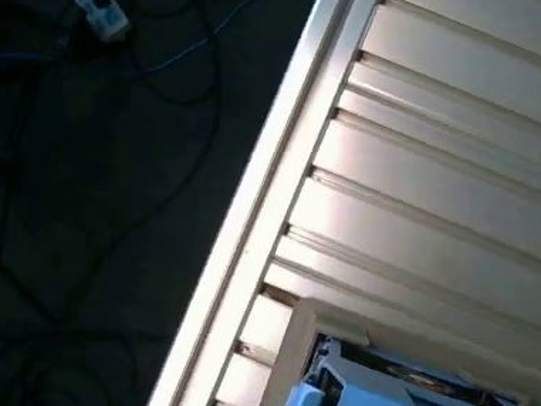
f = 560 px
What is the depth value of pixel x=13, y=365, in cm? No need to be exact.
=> 118
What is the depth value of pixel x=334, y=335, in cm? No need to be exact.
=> 30
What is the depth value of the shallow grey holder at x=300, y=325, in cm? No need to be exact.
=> 34
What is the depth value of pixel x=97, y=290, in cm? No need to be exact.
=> 118
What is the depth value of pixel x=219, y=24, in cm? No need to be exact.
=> 122
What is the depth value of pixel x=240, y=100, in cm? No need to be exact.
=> 119
